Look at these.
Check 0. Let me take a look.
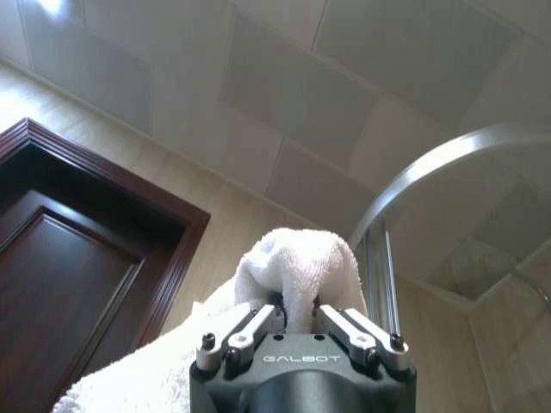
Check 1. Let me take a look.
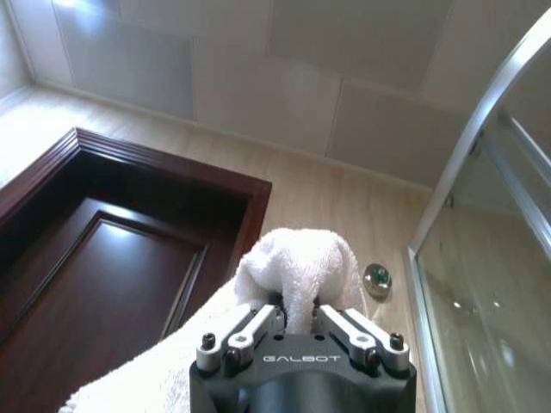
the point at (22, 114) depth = 112.2 cm
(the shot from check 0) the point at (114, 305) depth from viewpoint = 96.6 cm
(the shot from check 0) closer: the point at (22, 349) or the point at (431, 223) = The point at (22, 349)
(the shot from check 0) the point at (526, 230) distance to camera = 108.1 cm
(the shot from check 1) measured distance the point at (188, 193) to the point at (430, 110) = 90.8 cm
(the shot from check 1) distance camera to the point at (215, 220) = 103.9 cm
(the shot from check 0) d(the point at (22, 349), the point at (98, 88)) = 83.5 cm
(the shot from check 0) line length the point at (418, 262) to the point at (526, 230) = 39.4 cm
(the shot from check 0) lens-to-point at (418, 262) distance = 127.1 cm
